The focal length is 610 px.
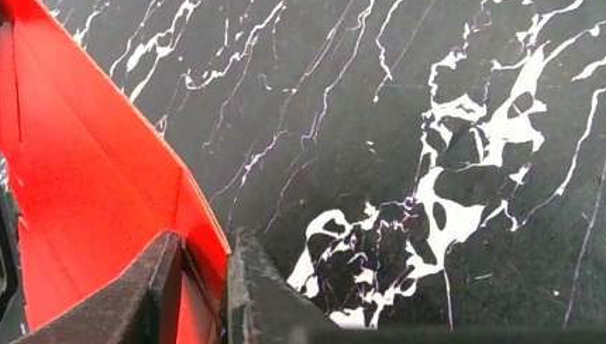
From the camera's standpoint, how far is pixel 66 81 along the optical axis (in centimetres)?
18.7

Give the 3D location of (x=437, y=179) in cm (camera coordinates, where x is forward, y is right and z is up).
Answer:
(21.3, 4.5, -0.3)

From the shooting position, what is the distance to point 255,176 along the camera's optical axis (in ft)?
0.911

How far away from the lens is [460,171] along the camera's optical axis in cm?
20.7

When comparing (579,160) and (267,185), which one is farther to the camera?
(267,185)

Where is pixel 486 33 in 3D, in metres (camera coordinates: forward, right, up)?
(0.214, 0.061, 0.047)

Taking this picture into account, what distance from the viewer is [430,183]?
214 millimetres

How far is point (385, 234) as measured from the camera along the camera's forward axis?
0.221m

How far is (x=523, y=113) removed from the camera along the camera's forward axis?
198mm

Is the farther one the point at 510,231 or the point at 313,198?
the point at 313,198

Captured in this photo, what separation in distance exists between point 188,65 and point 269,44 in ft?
0.227

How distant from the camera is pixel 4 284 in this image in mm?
450

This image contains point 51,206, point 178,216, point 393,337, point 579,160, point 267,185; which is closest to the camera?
point 393,337

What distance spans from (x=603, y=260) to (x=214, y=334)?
0.105m

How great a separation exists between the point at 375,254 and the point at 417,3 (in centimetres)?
9.7

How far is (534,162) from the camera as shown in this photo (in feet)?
0.626

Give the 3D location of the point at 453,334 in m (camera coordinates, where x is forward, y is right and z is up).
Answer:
(0.035, 0.008, -0.009)

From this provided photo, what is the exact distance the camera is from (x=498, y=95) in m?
0.205

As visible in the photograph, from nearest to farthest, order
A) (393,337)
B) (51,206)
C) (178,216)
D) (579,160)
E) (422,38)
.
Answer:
(393,337), (178,216), (579,160), (51,206), (422,38)

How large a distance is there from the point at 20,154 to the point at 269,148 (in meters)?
0.107

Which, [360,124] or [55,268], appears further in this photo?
[360,124]

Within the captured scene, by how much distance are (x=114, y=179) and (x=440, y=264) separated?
0.351ft

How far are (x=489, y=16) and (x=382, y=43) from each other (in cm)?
4.4
